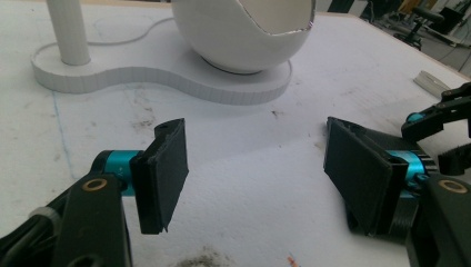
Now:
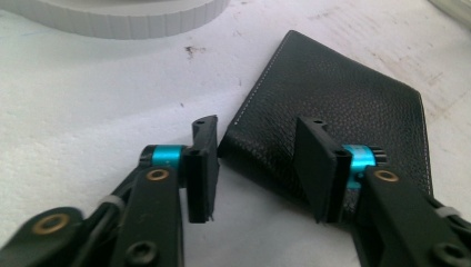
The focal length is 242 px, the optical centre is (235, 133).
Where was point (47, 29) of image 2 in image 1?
[193, 98]
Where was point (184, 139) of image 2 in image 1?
[287, 166]
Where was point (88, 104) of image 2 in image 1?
[229, 142]
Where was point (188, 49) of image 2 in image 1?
[273, 112]
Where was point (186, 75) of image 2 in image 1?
[277, 128]
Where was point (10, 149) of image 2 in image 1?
[198, 165]
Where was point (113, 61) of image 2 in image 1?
[234, 118]
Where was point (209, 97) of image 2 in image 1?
[294, 142]
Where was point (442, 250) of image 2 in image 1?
on the gripper
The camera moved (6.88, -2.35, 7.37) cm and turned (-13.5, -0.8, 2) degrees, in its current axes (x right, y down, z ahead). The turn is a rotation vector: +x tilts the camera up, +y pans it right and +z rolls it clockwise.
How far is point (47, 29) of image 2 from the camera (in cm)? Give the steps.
In image 1: (193, 98)
Lens distortion: small
Corrected for the turn = (193, 98) rotated by (13.5, 0.8, -2) degrees = (192, 38)
Shift in x = 192 - 47 = 145 px
Pixels from centre = 192 - 235 = -43 px
Depth = (focal length · move right - pixels from centre · move ahead) / shift = (242 · 6.88 - (-43) · 7.37) / 145 = (1664.96 - (-316.91)) / 145 = 1981.87 / 145 = 13.7 cm
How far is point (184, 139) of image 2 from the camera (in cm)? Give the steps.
In image 1: (287, 166)
Lens distortion: small
Corrected for the turn = (287, 166) rotated by (13.5, 0.8, -2) degrees = (291, 107)
Shift in x = 291 - 184 = 107 px
Pixels from centre = 291 - 235 = 56 px
Depth = (focal length · move right - pixels from centre · move ahead) / shift = (242 · 6.88 - 56 · 7.37) / 107 = (1664.96 - 412.72) / 107 = 1252.24 / 107 = 11.7 cm
